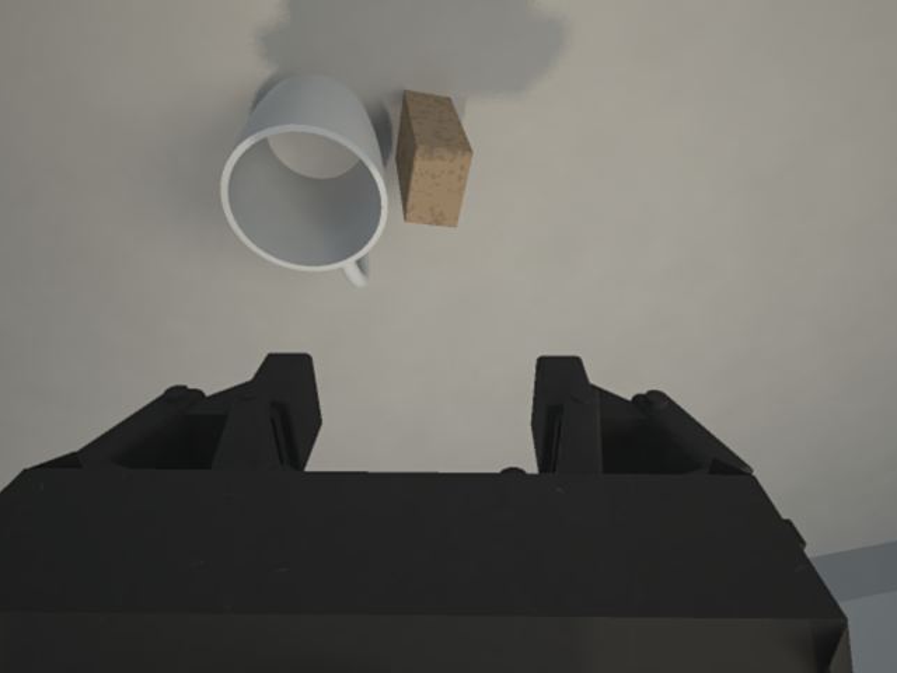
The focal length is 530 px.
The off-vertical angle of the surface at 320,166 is 90 deg.
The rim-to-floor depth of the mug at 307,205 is 10 centimetres.
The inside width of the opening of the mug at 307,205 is 7 centimetres.
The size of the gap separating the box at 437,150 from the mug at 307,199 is 1 centimetre.
